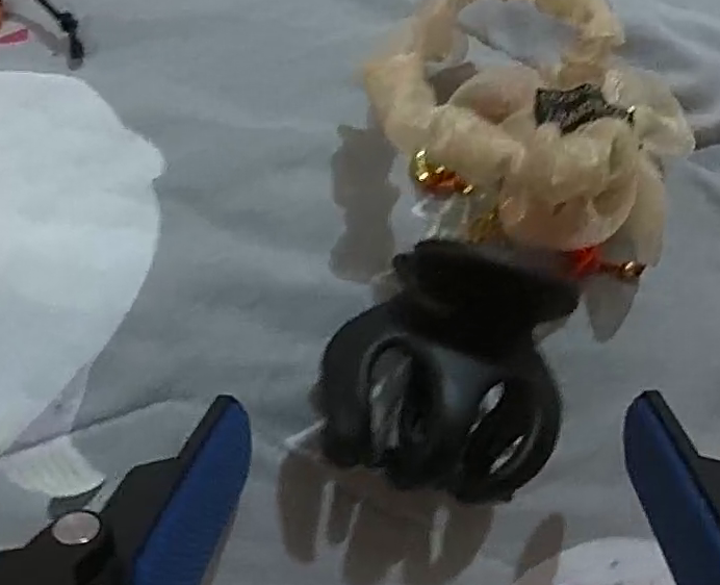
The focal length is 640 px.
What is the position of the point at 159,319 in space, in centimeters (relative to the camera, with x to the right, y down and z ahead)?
(-4.4, 0.6, 13.7)

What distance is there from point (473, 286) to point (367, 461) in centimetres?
3.9

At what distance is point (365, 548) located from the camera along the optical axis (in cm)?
13.3

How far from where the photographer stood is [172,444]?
0.13 metres

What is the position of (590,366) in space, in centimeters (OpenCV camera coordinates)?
(5.5, 1.9, 14.7)

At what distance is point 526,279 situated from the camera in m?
0.10

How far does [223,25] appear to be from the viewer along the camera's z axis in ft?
0.50

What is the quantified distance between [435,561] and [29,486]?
92 millimetres

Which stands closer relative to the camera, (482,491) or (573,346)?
(482,491)

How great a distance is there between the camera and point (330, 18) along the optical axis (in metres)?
0.16

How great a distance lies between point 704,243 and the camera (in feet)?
0.52

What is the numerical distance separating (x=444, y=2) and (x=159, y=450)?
117 millimetres

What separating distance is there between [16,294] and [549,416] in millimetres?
118

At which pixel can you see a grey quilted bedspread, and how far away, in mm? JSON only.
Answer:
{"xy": [246, 192], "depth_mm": 145}

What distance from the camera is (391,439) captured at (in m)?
0.12

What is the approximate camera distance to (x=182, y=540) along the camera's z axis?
8.7 centimetres
